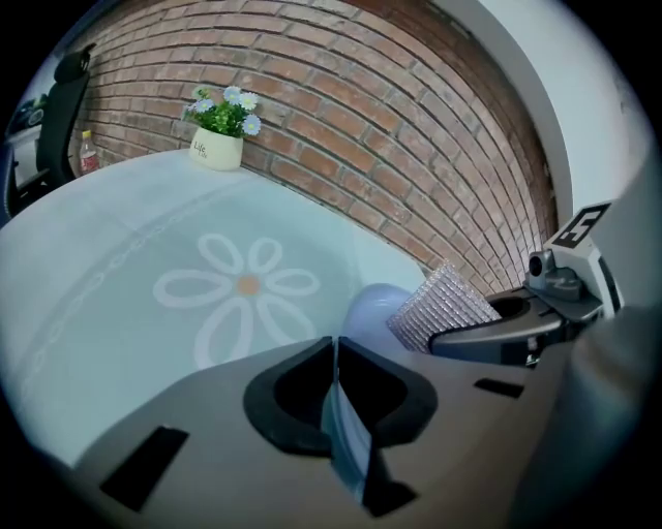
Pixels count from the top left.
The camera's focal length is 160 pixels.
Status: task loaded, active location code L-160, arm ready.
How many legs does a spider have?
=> Eight legs
how far is it the scrubber near (x=443, y=304) to point (x=276, y=224)
In centimeters, please.
=> Going straight from the scrubber near (x=443, y=304) to point (x=276, y=224) covers 23 cm.
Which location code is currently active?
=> L-160
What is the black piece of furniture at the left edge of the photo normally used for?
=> It is a chair, normally used for sitting on.
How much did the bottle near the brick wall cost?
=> I can't tell the bottle's price from a photo.
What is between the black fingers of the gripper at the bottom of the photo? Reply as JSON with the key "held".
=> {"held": "a smooth, light blue object"}
